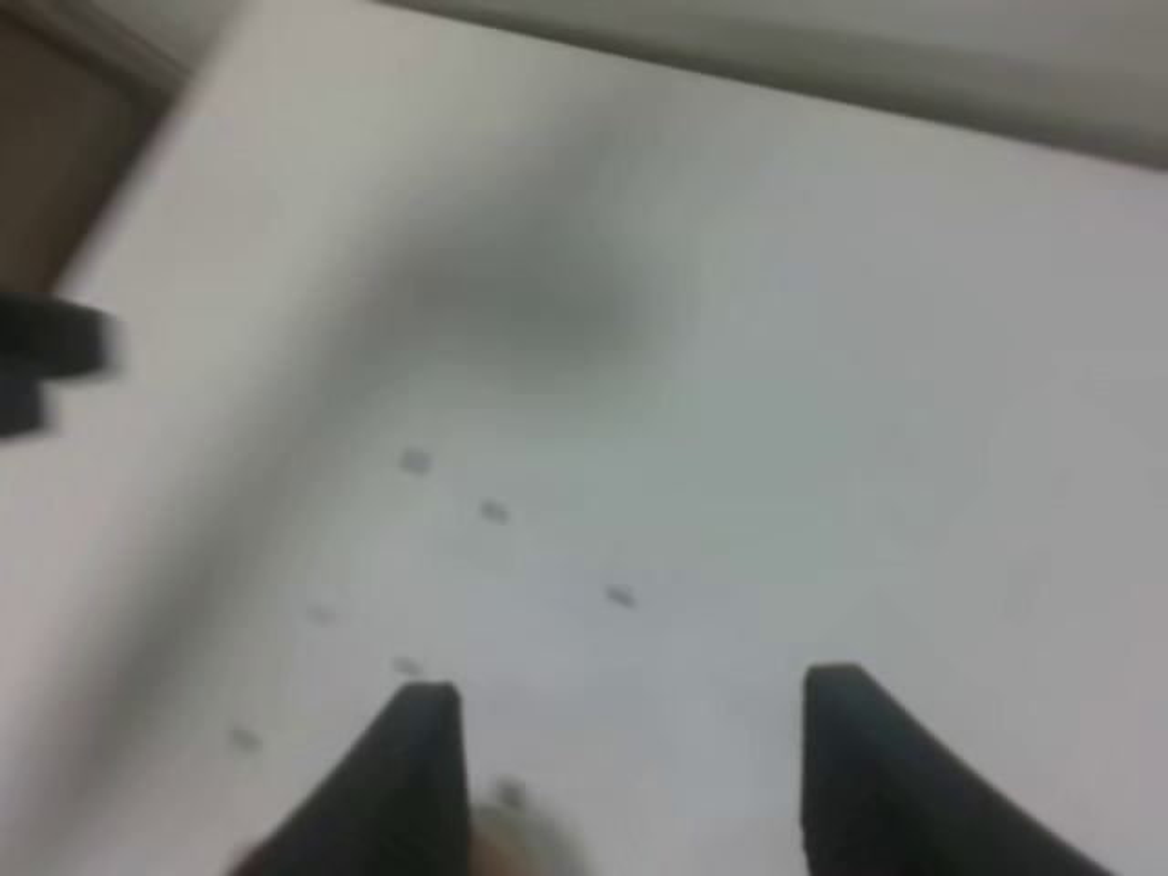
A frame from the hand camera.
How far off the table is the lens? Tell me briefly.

It's 34 cm up.

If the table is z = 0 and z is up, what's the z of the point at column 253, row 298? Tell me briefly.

Its height is 0 cm.

